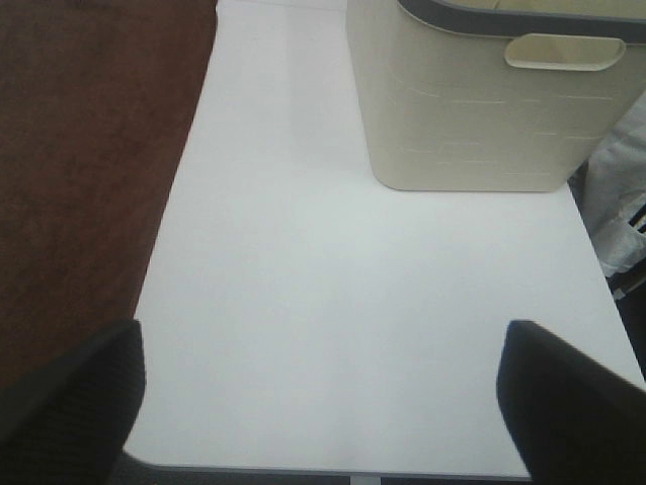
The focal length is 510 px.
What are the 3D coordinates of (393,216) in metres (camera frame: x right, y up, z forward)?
(0.069, 0.026, 0.495)

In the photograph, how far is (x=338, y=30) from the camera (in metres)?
0.665

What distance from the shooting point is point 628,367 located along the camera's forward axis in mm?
425

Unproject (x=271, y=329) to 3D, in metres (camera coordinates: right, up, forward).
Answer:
(-0.042, -0.071, 0.415)

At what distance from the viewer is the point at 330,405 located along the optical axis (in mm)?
384

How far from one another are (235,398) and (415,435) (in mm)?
135

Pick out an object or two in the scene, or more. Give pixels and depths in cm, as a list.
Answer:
- cream bin (475, 112): 42.2 cm

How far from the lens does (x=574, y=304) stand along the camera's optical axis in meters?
0.456

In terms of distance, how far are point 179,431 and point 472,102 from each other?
33.7 cm

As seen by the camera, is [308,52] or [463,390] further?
[308,52]

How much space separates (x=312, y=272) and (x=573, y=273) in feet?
0.799

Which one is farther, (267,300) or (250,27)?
(250,27)

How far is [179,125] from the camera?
536 millimetres

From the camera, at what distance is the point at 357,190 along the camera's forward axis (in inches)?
20.05

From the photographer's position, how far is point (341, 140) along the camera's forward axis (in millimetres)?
548

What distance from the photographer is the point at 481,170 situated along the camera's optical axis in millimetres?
492

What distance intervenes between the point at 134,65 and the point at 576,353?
1.953 feet

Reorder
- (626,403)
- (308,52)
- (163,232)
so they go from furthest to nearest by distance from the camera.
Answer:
(308,52), (163,232), (626,403)
